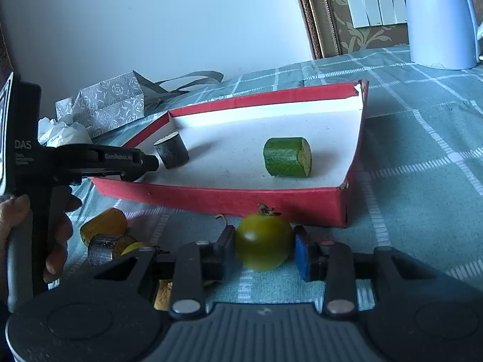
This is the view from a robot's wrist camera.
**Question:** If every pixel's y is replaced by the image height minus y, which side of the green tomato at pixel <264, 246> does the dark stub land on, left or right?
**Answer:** left

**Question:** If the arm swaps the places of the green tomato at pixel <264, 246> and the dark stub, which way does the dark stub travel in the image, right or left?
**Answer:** right

